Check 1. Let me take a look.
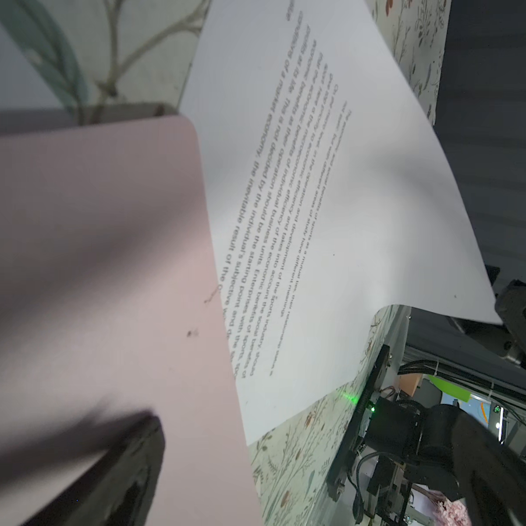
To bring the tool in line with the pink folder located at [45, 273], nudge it left.
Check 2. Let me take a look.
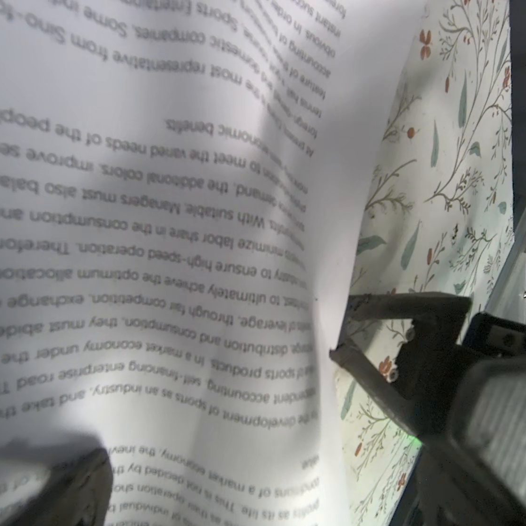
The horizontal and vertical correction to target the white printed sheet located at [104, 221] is 0.040 m left and 0.064 m up.
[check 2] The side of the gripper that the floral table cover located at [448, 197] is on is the right.
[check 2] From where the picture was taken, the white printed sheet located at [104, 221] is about 0.082 m away.
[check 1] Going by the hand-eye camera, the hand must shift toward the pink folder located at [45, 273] up.
